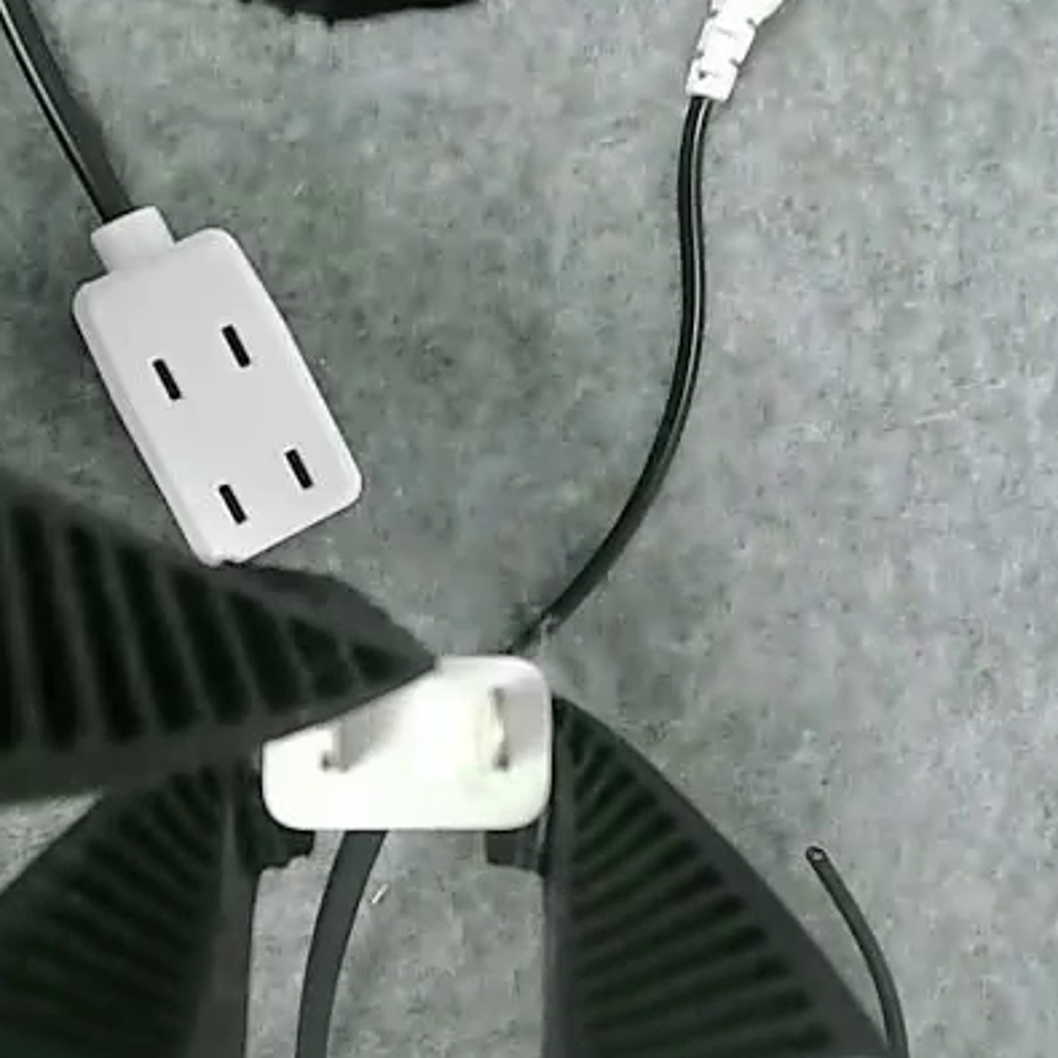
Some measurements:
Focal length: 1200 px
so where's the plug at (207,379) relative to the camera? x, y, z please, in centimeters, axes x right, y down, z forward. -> -4.3, -2.4, 19.0
